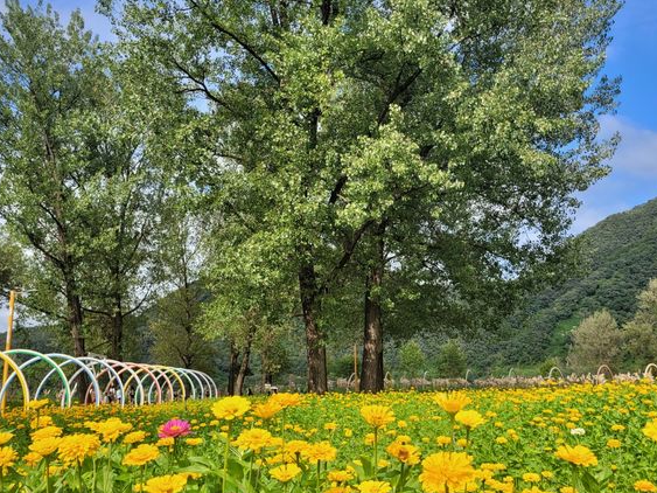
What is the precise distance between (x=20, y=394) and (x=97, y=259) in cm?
1392

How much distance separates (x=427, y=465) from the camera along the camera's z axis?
1.76 m

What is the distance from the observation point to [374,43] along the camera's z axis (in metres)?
14.4

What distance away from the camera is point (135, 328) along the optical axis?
32937 millimetres

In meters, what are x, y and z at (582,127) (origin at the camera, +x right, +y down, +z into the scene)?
(9.55, -4.44, 18.76)

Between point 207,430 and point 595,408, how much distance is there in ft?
19.3

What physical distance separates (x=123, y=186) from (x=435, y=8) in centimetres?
1447

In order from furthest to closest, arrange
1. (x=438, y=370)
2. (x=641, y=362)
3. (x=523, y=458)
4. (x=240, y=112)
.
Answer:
(x=438, y=370) > (x=641, y=362) > (x=240, y=112) > (x=523, y=458)

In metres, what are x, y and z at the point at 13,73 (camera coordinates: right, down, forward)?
(-13.45, -7.42, 22.14)

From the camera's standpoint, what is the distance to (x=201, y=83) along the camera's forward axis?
54.1 feet

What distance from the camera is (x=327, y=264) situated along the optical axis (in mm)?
17256

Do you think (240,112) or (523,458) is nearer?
(523,458)

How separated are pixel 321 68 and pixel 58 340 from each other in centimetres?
2370

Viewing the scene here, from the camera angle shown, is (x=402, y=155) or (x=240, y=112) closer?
(x=402, y=155)

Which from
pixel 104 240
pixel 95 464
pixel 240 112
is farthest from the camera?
pixel 104 240

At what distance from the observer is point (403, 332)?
21.4 meters

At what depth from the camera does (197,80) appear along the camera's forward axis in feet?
53.6

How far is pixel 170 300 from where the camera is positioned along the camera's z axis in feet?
113

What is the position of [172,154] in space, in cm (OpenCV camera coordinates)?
(-476, -280, 1566)

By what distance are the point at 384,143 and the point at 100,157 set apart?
16482 millimetres

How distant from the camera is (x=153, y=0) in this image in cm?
1494

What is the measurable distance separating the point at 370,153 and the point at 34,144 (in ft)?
51.0

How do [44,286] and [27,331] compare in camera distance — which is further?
[27,331]
